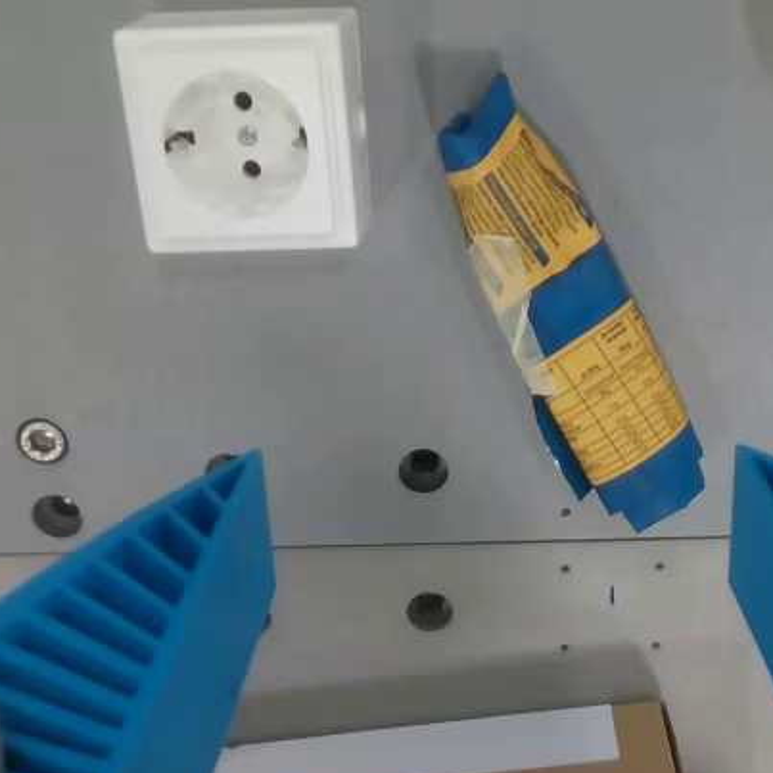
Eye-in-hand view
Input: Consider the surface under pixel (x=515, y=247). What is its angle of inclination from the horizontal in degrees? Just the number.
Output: 17
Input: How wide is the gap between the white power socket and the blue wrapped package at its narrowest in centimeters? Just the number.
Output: 2.3
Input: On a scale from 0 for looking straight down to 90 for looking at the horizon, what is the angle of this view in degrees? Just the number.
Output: 22
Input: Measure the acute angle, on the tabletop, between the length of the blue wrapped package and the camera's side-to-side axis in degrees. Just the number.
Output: 61
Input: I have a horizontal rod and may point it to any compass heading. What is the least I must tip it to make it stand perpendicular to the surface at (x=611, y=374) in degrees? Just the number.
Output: 80
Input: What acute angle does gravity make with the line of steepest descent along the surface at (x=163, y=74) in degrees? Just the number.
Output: 76
